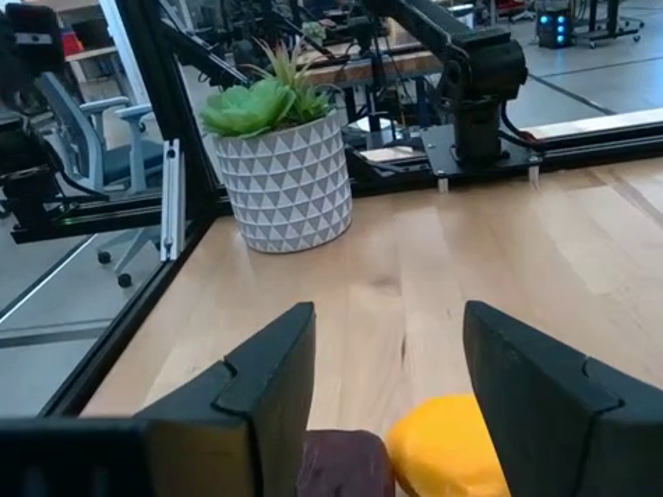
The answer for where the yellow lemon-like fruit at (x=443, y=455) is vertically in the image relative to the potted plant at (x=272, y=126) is down.
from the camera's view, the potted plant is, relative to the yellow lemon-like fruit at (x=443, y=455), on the left.
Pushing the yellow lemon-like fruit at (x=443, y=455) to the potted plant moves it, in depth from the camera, farther
